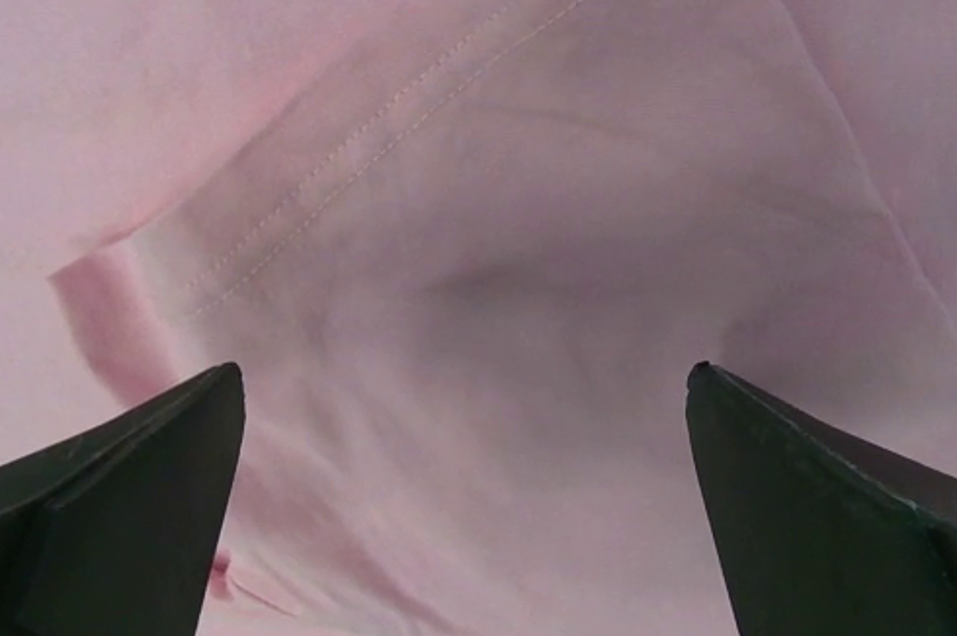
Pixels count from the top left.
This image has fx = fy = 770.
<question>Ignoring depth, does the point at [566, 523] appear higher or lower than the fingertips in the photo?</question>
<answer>Lower.</answer>
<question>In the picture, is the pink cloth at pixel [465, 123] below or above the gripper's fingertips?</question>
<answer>Above.</answer>
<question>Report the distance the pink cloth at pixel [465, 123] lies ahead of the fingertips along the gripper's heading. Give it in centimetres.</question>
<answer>4.6 centimeters.</answer>
